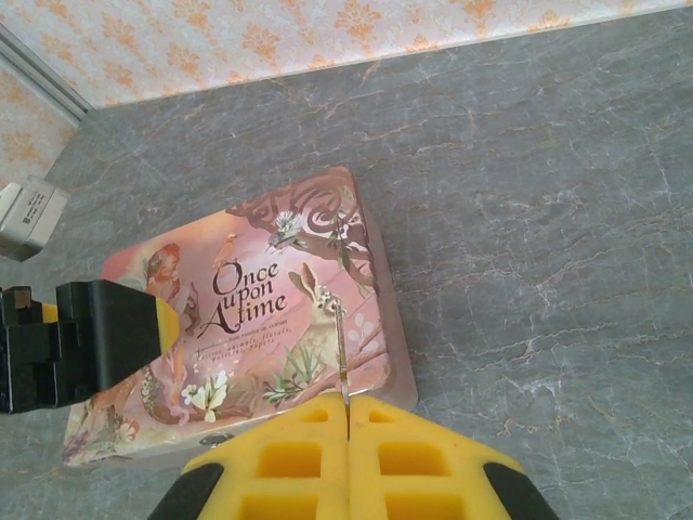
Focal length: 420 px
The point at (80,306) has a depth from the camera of 8.9in.
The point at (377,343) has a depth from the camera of 9.9in.
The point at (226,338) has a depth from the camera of 11.5in.
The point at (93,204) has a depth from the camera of 23.4in.
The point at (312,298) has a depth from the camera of 11.1in.
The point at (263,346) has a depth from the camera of 11.0in.
